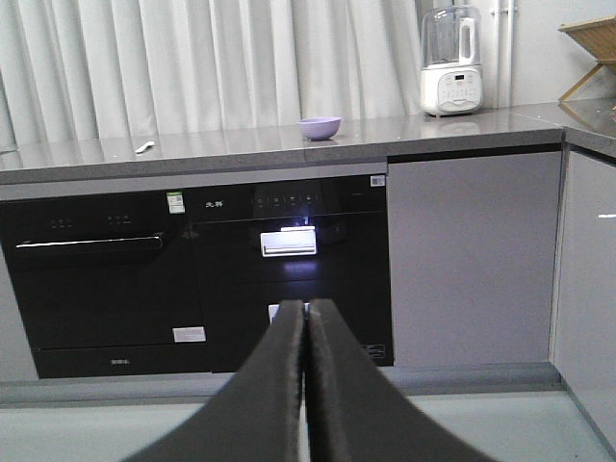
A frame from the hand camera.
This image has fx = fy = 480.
Q1. How far from the camera would you say pixel x=429, y=277 is, in m? Roughly is fine. Tell me briefly.
A1. 1.4 metres, roughly.

Q2. What's the z-distance of pixel x=330, y=201 from the camera, in m? Roughly is fine. Tell me briefly.
A2. Roughly 1.4 metres from the viewpoint.

Q3. Looking at this photo, what's the depth of pixel x=500, y=20, in m? Roughly is fine. Tell me briefly.
A3. Looks like 1.7 metres.

